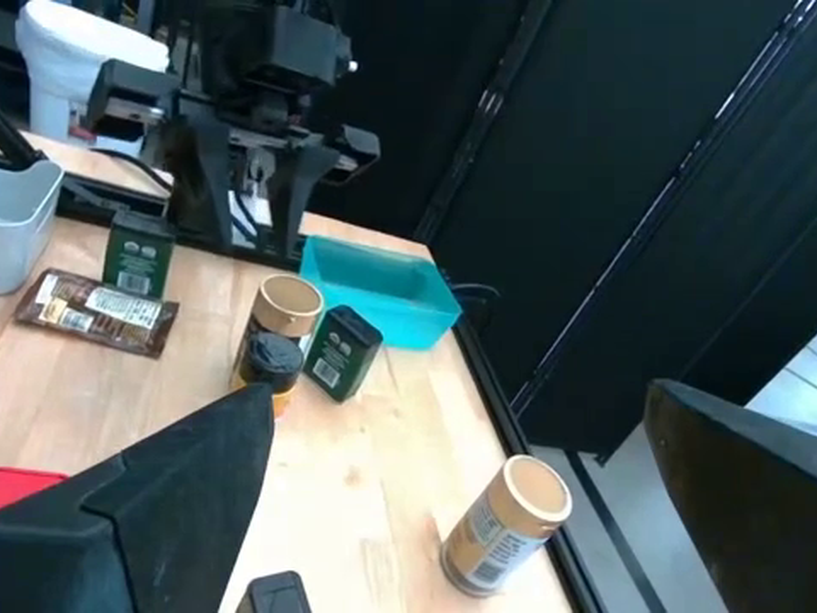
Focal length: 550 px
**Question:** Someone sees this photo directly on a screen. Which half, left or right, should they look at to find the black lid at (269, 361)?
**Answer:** Left.

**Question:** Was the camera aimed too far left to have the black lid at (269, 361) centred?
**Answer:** No.

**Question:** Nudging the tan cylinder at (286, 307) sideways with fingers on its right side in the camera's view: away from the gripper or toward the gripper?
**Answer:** Away from the gripper.

